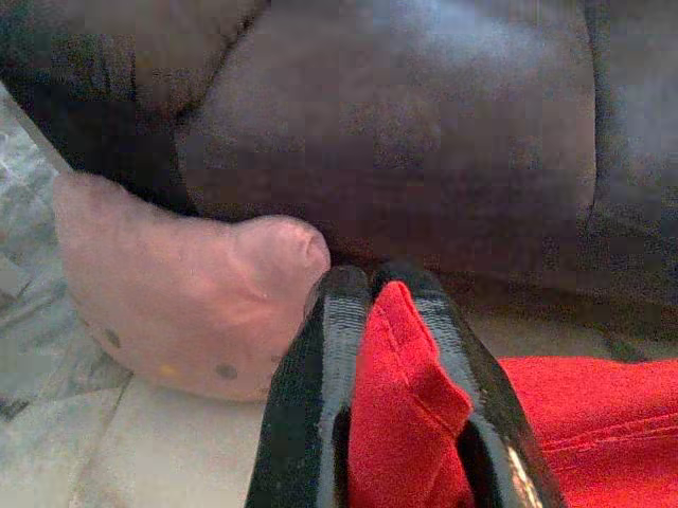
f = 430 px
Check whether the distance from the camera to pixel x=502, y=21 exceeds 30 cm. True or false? True
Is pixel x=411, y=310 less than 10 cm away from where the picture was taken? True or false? True
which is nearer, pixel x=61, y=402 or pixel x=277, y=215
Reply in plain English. Out of pixel x=61, y=402 and pixel x=277, y=215, closest to the camera is pixel x=277, y=215.
